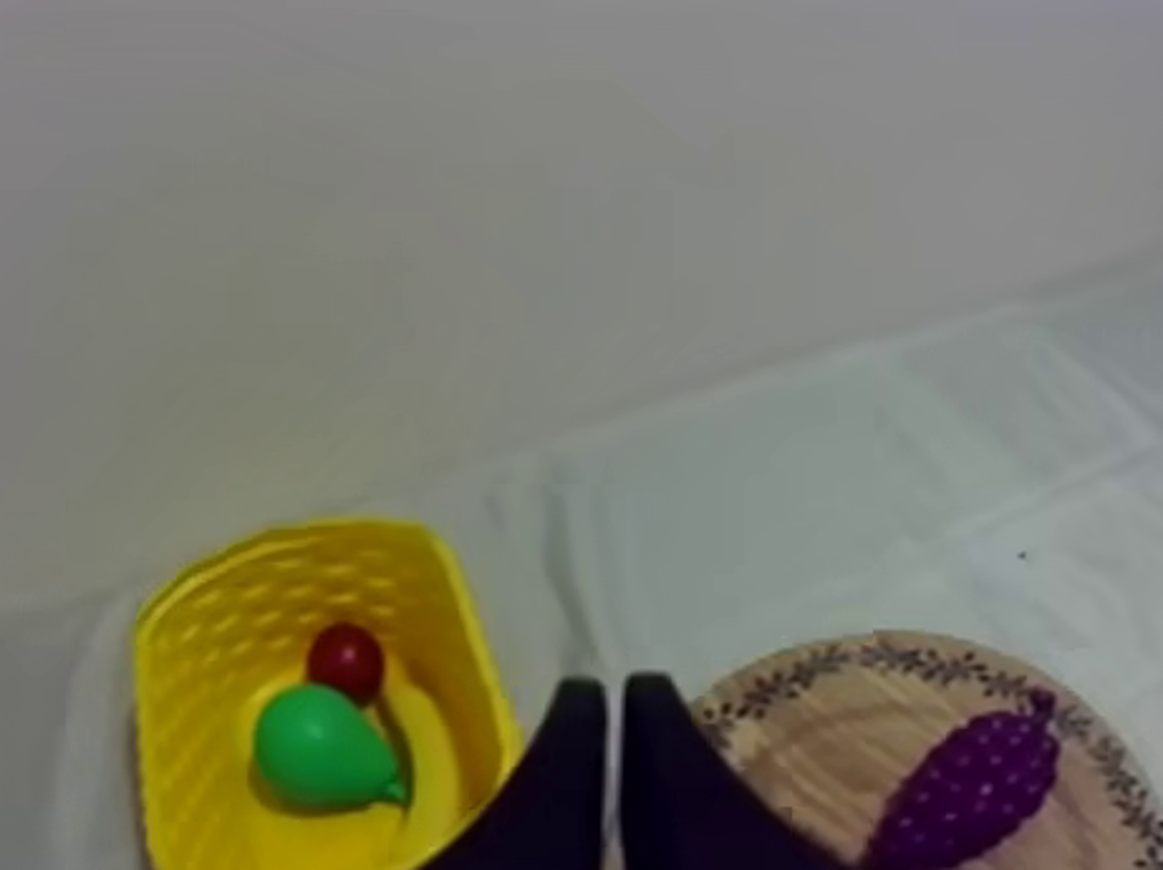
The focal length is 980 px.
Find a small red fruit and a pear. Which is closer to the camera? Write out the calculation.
Small red fruit: pixel (344, 661), depth ≈ 57.0 cm
Pear: pixel (324, 750), depth ≈ 51.3 cm
Compare the depths: 51.3 < 57.0
Answer: pear
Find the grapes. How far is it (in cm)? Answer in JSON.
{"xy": [967, 788], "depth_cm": 50.0}
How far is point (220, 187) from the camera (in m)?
0.542
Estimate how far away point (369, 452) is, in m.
0.695
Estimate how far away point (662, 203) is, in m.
0.662
